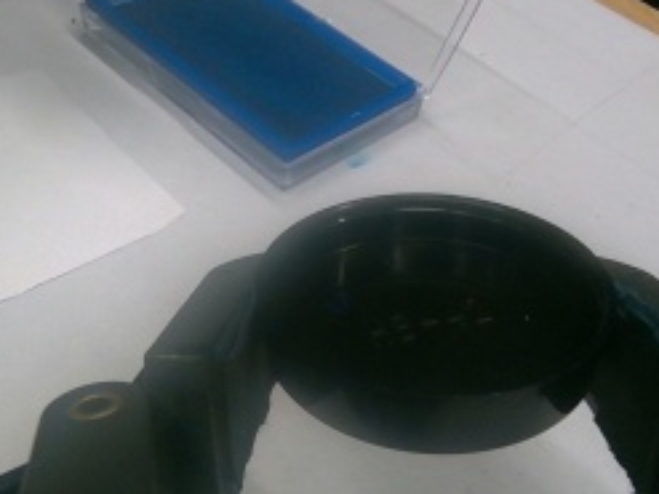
- If the image centre were the origin and the x-axis pointed left, would the round black dome-shaped cap located at x=436, y=300's x value be negative or positive?
- negative
- Suppose you trimmed away the right half of the picture. Would most of the round black dome-shaped cap located at x=436, y=300 remain?
- no
